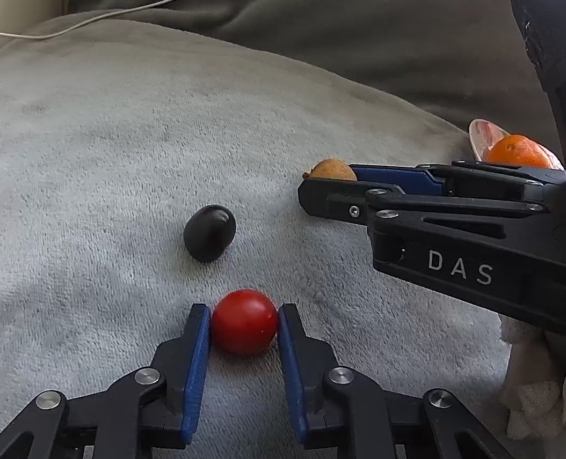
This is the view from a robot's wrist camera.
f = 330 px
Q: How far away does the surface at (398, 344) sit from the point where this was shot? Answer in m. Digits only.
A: 0.143
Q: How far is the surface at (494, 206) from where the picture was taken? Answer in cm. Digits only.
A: 8.6
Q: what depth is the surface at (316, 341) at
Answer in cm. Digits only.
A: 9.6
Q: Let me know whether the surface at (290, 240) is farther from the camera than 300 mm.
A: no
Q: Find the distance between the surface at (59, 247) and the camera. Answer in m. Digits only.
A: 0.112
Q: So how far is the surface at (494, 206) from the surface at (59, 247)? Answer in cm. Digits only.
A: 15.8
